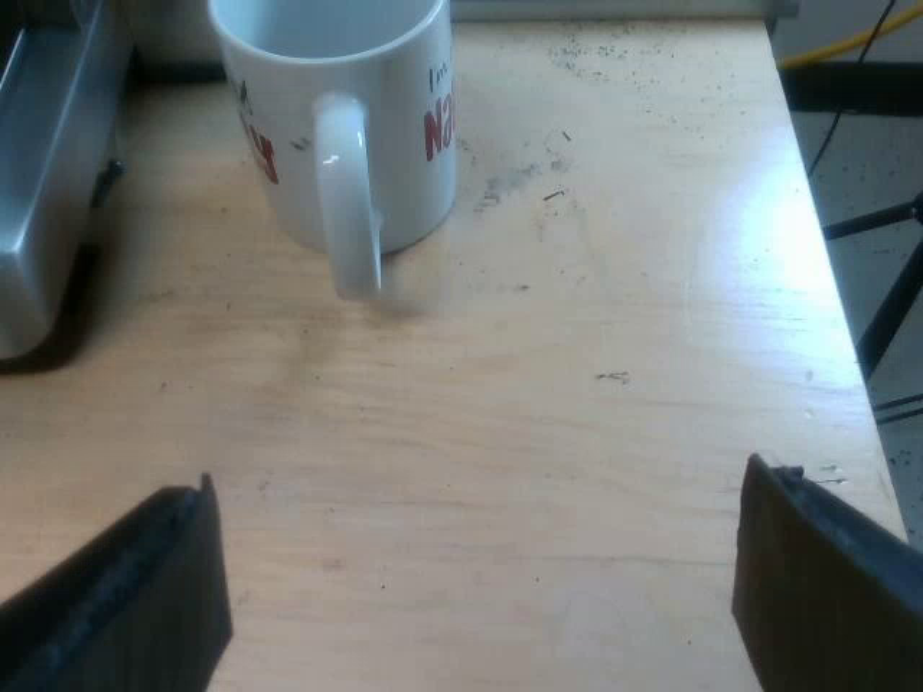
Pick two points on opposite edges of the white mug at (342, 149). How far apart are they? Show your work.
True span ≈ 7.7 cm
Edge pixels: (253, 149), (455, 149)
Span in the image = 455 − 253 = 202 px
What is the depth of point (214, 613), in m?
0.10
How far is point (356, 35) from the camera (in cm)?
35.2
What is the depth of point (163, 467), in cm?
30.5
